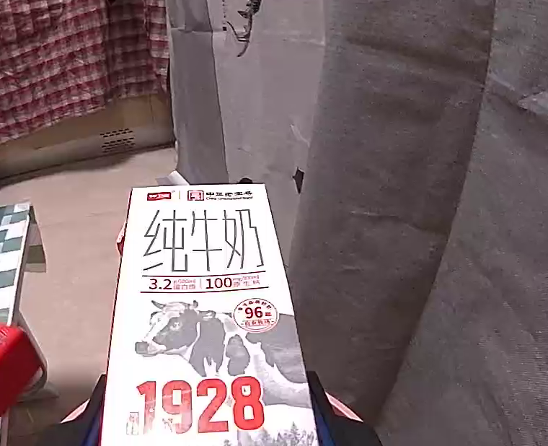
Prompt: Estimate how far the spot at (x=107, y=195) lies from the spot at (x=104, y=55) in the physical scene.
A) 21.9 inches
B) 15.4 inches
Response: B

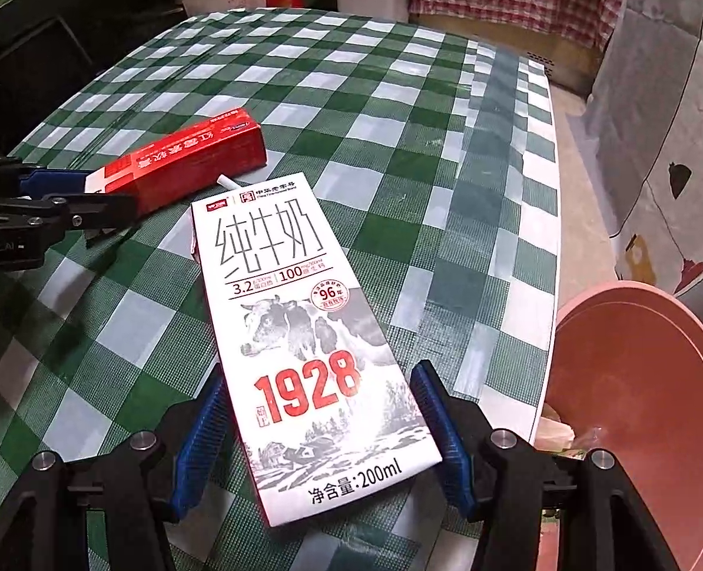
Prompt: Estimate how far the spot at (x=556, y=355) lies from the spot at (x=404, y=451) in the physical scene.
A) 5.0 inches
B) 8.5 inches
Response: B

